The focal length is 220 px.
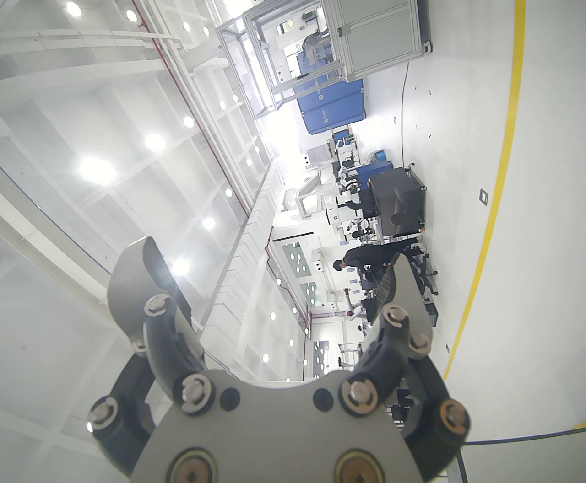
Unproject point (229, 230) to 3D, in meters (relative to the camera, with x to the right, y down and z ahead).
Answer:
(-1.434, -0.383, 6.042)

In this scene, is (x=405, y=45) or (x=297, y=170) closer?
(x=405, y=45)

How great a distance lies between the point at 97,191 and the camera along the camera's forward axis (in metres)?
3.128

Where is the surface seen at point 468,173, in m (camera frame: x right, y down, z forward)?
(1.463, -0.557, 1.638)

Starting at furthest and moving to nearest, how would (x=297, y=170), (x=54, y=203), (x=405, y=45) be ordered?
(x=297, y=170)
(x=54, y=203)
(x=405, y=45)

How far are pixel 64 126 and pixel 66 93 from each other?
51.2 cm

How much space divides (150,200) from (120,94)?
1.957 m

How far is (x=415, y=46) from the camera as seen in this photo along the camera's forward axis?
5.440 ft

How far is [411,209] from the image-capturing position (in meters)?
2.814

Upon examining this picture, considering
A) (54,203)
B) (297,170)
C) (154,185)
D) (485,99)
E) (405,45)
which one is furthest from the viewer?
(297,170)

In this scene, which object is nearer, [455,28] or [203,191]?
[455,28]

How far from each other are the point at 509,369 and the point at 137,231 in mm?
4896

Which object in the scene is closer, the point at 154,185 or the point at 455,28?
the point at 455,28

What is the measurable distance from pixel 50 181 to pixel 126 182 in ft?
3.585

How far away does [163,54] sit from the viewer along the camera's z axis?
451.1 centimetres

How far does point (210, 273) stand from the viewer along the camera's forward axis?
520.0 cm

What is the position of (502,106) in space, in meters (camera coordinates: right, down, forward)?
(1.228, -0.763, 1.097)

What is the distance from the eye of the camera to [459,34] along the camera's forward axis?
1.253m

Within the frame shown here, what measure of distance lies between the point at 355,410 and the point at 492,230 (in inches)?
80.97

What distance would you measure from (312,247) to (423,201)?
5.007m

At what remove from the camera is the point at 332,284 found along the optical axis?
26.409 ft

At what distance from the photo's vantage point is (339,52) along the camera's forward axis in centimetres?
178.8

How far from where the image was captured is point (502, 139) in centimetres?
117.1
